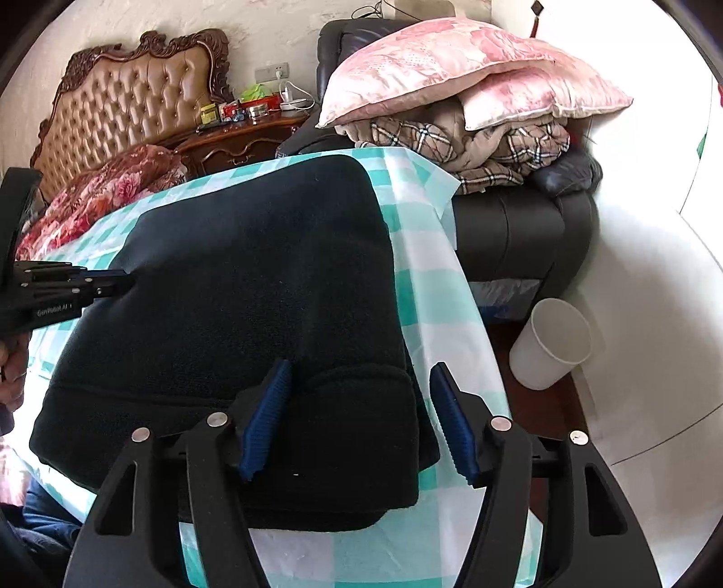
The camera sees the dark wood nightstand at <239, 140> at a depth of 872 mm.
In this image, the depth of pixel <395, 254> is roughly 243 mm.
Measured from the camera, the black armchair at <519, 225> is 575 mm away.
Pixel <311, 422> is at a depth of 87 mm.
